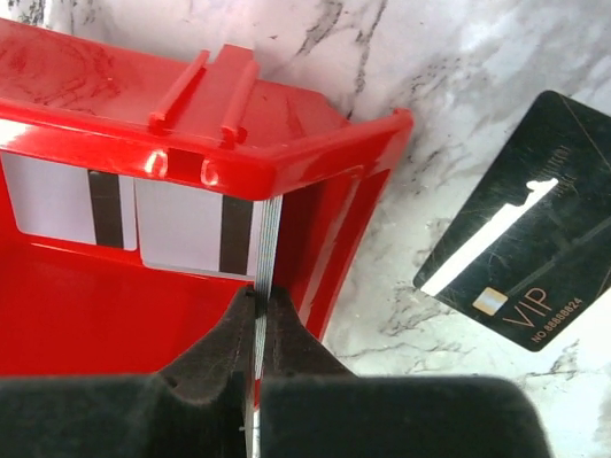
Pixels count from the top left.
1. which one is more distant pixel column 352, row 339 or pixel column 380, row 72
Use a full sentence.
Between pixel column 352, row 339 and pixel column 380, row 72, the more distant from the lens is pixel column 352, row 339.
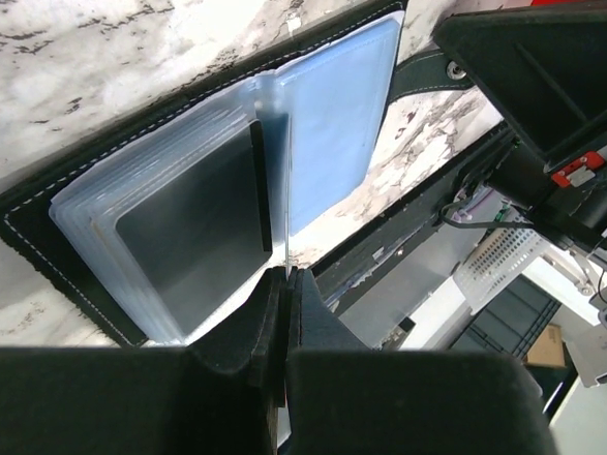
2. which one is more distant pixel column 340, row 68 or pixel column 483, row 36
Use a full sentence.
Between pixel column 340, row 68 and pixel column 483, row 36, the more distant from the lens is pixel column 483, row 36.
